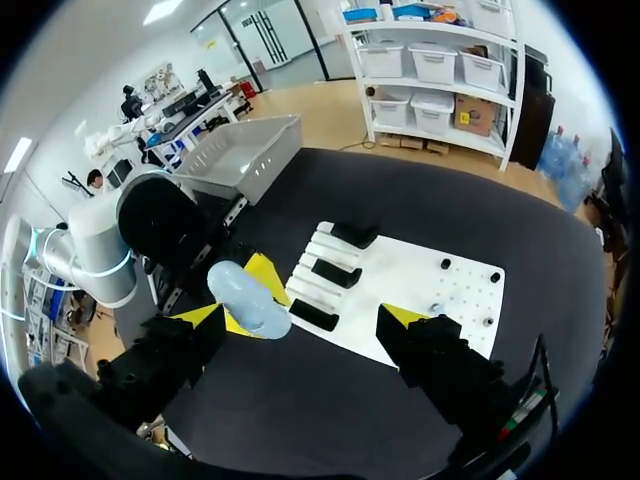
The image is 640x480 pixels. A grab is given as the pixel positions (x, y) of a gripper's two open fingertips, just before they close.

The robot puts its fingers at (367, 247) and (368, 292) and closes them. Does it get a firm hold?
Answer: No

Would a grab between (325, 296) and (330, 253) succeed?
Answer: Yes

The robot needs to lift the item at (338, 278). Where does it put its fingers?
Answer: [[331, 292], [344, 263]]

